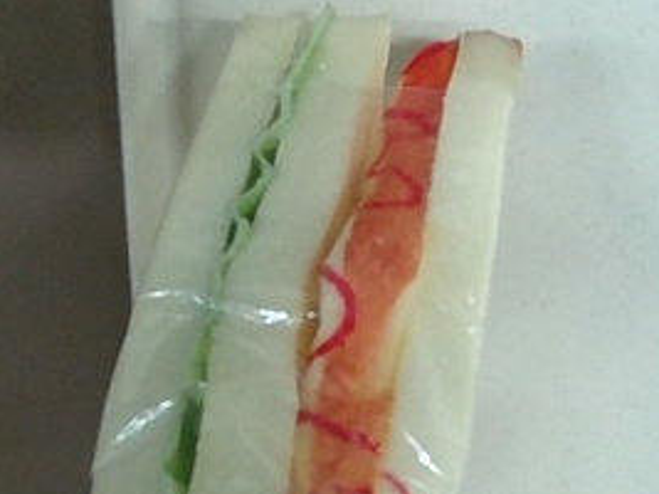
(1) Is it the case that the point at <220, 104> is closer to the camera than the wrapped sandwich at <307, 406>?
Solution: no
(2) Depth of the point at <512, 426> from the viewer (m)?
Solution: ~0.221 m
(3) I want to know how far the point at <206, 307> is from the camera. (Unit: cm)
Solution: ~12.2 cm
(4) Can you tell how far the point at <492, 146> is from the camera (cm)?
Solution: ~14.3 cm
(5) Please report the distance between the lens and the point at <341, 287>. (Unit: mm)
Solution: ~121 mm
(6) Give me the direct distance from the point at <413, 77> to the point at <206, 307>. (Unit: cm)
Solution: ~6.0 cm
